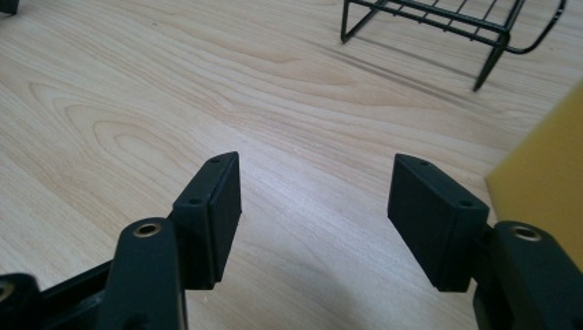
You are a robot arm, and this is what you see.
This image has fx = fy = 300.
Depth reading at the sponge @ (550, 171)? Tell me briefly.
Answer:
Approximately 124mm.
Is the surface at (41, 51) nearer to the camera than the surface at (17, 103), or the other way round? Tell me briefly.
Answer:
The surface at (17, 103) is closer to the camera.
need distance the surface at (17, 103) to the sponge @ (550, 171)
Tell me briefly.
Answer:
Roughly 314mm.
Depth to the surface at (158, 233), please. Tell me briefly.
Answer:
Looks like 65mm.
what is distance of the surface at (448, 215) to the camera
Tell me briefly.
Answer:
That's 74mm.
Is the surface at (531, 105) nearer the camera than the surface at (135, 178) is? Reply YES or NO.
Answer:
NO
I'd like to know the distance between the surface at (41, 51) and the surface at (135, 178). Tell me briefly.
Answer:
Roughly 171mm in a straight line.
